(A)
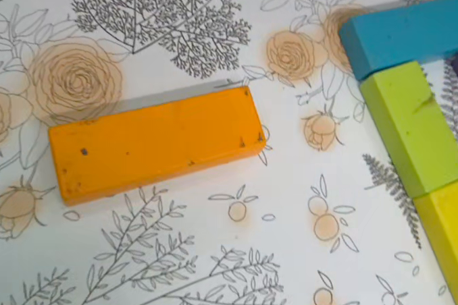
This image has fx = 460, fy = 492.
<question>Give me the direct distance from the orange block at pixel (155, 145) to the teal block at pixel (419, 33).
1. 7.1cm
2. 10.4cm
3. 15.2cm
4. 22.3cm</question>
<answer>3.</answer>
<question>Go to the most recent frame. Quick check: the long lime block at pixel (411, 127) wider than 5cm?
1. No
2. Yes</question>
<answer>1.</answer>
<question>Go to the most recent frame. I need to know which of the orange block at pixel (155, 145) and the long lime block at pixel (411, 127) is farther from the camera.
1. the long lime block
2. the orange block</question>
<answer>1.</answer>
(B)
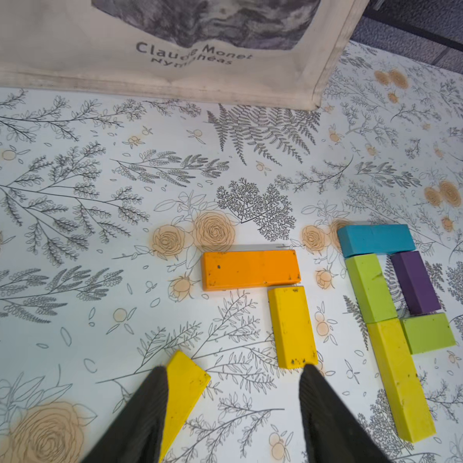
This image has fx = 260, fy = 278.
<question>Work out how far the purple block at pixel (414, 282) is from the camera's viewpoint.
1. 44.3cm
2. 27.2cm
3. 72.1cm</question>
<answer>2.</answer>
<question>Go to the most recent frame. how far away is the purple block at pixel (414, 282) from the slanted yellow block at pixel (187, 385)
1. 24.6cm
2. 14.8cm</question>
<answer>1.</answer>
